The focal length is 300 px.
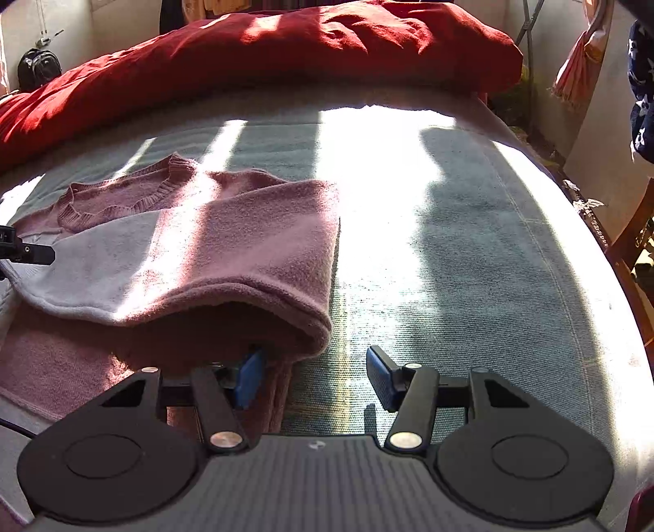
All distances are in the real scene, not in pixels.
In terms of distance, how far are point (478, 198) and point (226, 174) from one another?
255mm

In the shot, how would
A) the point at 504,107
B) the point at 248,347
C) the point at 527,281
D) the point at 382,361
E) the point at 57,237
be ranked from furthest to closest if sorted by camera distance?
the point at 504,107, the point at 57,237, the point at 527,281, the point at 248,347, the point at 382,361

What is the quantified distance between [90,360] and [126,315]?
0.048 metres

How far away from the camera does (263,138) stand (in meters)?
0.344

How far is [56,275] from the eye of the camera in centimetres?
20.5

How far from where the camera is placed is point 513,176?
0.990 feet

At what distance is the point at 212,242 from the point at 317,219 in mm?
83

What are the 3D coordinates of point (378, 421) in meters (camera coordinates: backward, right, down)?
(-0.158, 0.035, 0.079)

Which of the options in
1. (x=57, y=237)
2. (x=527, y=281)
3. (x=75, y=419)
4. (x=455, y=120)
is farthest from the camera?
(x=455, y=120)

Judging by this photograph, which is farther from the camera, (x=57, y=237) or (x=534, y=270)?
(x=57, y=237)

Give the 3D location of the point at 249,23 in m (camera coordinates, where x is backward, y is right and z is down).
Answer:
(-0.419, -0.132, -0.499)

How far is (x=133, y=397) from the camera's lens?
0.076 m

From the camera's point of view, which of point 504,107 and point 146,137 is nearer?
point 146,137

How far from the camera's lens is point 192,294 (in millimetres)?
155

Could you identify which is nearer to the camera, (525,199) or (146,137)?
(525,199)

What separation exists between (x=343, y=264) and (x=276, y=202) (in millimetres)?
76

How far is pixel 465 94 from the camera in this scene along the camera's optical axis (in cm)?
47.3

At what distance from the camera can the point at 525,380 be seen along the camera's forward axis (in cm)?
16.4

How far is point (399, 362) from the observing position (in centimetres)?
17.9

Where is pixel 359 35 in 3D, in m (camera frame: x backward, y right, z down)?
(-0.409, 0.074, -0.439)

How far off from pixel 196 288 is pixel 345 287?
0.334ft

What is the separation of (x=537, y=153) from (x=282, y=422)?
1911 millimetres

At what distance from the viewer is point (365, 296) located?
20.8 centimetres
